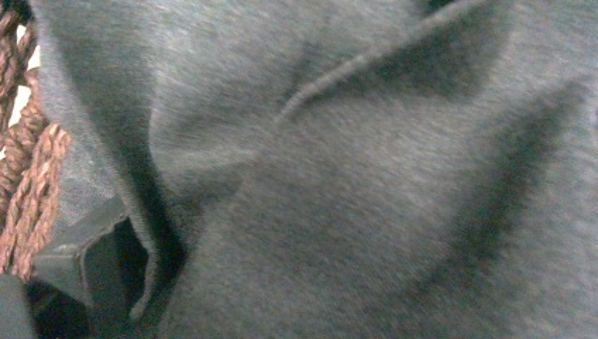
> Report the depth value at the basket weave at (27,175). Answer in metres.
The camera is 0.128m from the basket weave at (27,175).
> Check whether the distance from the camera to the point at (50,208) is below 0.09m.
no
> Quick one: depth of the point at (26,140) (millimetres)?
Looks like 128mm.
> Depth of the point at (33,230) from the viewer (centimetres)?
It's roughly 12.5cm from the lens.
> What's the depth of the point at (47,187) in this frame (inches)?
About 5.0in.
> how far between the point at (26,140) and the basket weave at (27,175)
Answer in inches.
About 0.6in, straight-line.
